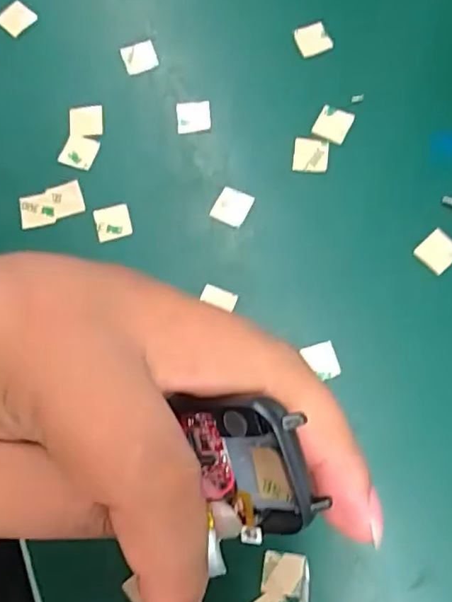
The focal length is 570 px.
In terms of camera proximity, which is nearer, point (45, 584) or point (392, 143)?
point (45, 584)

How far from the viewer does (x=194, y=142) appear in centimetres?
28.1

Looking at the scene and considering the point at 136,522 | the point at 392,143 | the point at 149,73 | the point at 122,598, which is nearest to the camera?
the point at 136,522

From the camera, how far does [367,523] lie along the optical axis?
0.14 m

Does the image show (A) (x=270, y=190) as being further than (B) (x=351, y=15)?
No

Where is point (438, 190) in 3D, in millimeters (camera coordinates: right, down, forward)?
(94, -48, 252)

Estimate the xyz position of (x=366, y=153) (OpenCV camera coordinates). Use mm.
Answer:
(65, -66, 267)

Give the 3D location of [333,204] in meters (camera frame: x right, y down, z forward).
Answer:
(0.049, -0.042, 0.260)

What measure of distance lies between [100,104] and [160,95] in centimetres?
2.9

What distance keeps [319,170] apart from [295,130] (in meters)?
0.02

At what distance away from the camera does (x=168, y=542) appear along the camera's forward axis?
0.390 feet

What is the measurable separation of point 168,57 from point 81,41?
44 mm

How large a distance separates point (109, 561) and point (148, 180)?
0.541ft

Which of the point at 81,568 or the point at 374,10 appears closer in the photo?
the point at 81,568

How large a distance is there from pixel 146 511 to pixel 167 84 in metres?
0.23

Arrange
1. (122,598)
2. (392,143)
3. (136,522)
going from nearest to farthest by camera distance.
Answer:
1. (136,522)
2. (122,598)
3. (392,143)

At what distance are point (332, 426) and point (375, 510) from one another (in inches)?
0.99

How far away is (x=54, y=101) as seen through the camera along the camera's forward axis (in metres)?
0.29

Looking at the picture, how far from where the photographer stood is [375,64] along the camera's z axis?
0.28 metres

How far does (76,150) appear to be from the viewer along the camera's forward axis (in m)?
0.29

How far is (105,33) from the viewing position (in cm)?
30.7

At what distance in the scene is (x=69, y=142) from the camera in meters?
0.29

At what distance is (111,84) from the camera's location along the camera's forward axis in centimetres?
29.7
